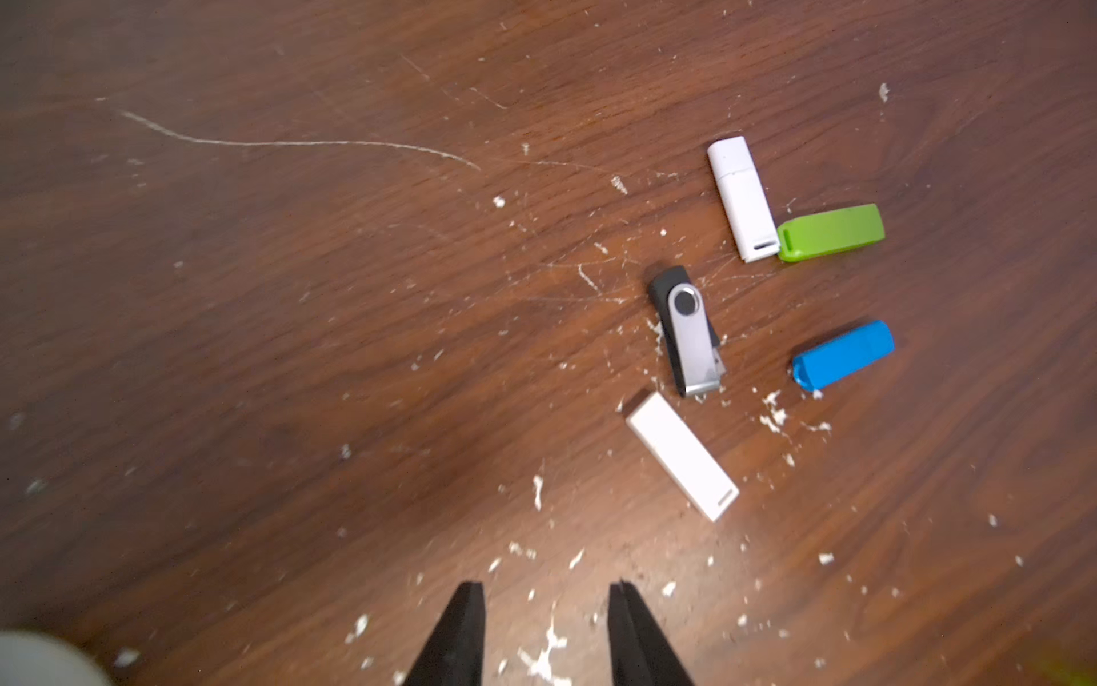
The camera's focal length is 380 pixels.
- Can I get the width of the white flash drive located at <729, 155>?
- The physical width of the white flash drive located at <729, 155> comes out to 21 mm.
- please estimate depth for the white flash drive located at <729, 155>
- In this image, the depth of the white flash drive located at <729, 155> is roughly 196 mm.
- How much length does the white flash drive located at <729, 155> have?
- The real-world length of the white flash drive located at <729, 155> comes to approximately 60 mm.
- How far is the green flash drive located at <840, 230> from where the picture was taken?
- The camera is separated from the green flash drive located at <840, 230> by 200 mm.
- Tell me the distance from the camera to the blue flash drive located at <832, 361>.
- The estimated depth of the blue flash drive located at <832, 361> from the camera is 192 mm.
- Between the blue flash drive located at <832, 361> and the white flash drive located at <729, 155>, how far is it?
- The real-world distance between the white flash drive located at <729, 155> and the blue flash drive located at <832, 361> is approximately 110 mm.
